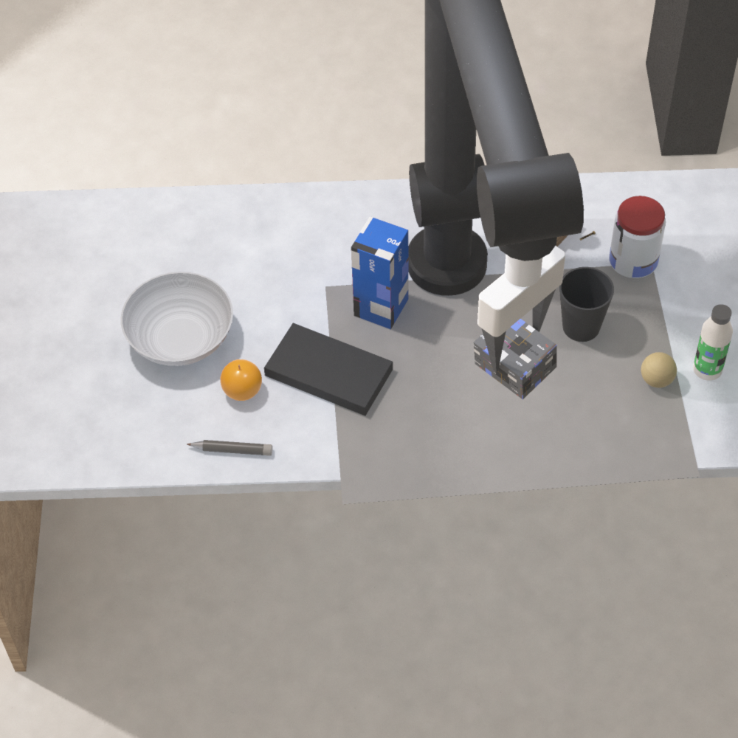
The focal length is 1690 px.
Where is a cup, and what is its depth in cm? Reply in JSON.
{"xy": [584, 302], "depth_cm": 278.4}
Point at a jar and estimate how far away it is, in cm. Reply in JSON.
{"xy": [637, 237], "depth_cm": 275.6}
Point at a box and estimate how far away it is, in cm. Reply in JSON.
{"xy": [380, 272], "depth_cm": 268.1}
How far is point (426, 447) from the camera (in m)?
2.66
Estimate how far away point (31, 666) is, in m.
3.13
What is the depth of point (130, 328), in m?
2.76
